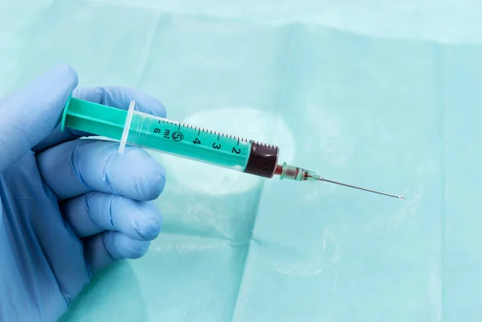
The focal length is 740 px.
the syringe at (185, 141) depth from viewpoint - 30 centimeters
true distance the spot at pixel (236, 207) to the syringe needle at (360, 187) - 6 centimeters
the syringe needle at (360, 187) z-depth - 33 centimeters
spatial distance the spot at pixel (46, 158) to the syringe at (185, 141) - 6 centimeters
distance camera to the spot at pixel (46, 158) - 31 centimeters
